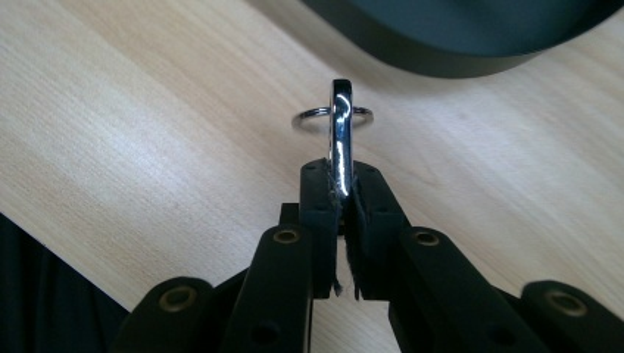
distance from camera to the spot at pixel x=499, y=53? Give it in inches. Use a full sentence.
Along the camera's viewing axis, the spot at pixel x=499, y=53 is 6 inches out.
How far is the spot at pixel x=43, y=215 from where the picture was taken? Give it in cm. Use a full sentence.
Along the camera's viewing axis, the spot at pixel x=43, y=215 is 15 centimeters out.
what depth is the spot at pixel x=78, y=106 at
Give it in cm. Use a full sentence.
Measured from the camera, the spot at pixel x=78, y=106 is 15 centimeters away.
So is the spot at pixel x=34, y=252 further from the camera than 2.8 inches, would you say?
yes
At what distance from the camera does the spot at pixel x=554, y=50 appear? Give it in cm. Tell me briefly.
The depth of the spot at pixel x=554, y=50 is 15 centimeters.
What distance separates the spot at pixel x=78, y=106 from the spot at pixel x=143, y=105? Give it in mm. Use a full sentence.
The real-world distance between the spot at pixel x=78, y=106 and the spot at pixel x=143, y=105 is approximately 30 millimeters.
